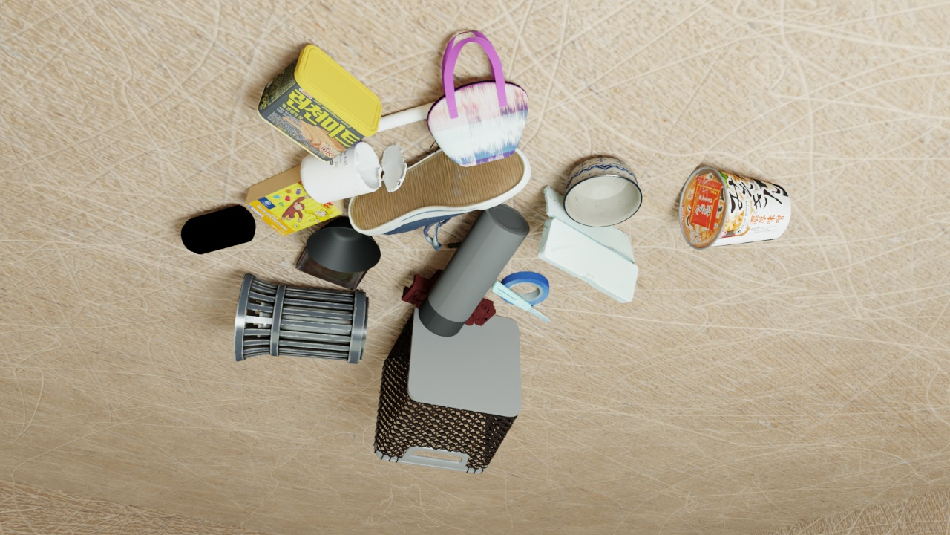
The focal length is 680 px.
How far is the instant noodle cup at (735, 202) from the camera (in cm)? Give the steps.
Opposite edges: (678, 207), (791, 207)
Real size parallel to the image plane ≈ 16.9 cm
Size in the image = 791 - 678 = 113 px
Depth = focal length × real size / size in the image = 680 × 16.9 / 113 = 101.7 cm
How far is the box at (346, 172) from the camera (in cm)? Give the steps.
Opposite edges: (301, 181), (406, 164)
Real size parallel to the image plane ≈ 15.7 cm
Size in the image = √((406 - 301)² + (181 - 164)²) = 106 px
Depth = focal length × real size / size in the image = 680 × 15.7 / 106 = 100.7 cm
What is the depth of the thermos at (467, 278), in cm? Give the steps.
Opposite edges: (514, 209), (431, 332)
Real size parallel to the image plane ≈ 24.8 cm
Size in the image = √((514 - 431)² + (332 - 209)²) = 148 px
Depth = focal length × real size / size in the image = 680 × 24.8 / 148 = 113.9 cm
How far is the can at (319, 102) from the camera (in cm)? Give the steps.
Opposite edges: (279, 73), (360, 141)
Real size parallel to the image plane ≈ 14.2 cm
Size in the image = √((360 - 279)² + (141 - 73)²) = 106 px
Depth = focal length × real size / size in the image = 680 × 14.2 / 106 = 91.1 cm
